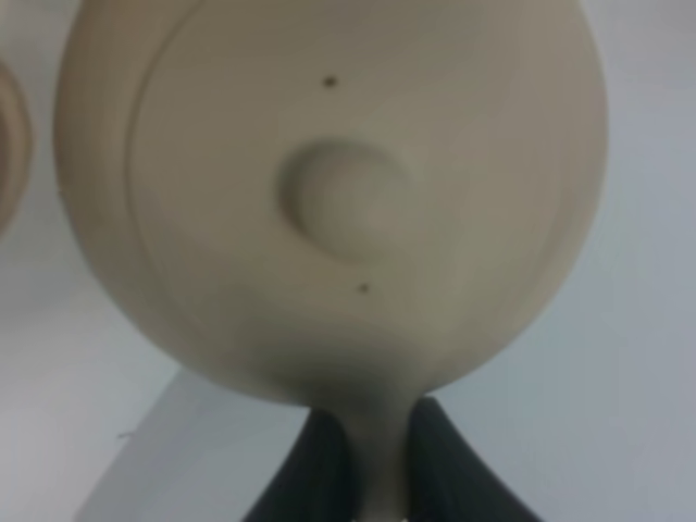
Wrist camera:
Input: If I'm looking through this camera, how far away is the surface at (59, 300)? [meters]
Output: 0.206 meters
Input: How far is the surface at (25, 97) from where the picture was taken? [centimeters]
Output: 15.5 centimeters
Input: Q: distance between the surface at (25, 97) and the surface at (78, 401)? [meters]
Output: 0.126 meters
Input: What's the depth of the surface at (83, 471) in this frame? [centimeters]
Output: 26.8 centimeters
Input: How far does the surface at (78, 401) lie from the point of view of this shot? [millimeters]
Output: 242 millimeters
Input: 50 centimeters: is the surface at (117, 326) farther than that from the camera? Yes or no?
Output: no
